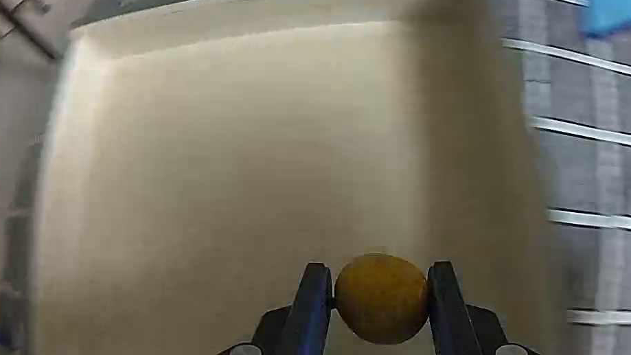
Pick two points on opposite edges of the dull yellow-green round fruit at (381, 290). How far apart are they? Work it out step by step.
Physical size ≈ 2.5 cm
Opposite edges: (381, 253), (381, 343)
Size in pixels = 343 - 253 = 90 px
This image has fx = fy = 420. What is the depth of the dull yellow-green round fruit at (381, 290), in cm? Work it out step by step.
Depth = focal length * physical size / size in pixels = 420 * 2.5 / 90 = 11.7 cm
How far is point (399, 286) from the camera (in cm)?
10.9
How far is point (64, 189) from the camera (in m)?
0.165
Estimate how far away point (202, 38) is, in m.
0.200
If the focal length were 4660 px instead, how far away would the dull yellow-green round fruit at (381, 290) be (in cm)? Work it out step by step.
Depth = focal length * physical size / size in pixels = 4660 * 2.5 / 90 = 129.4 cm
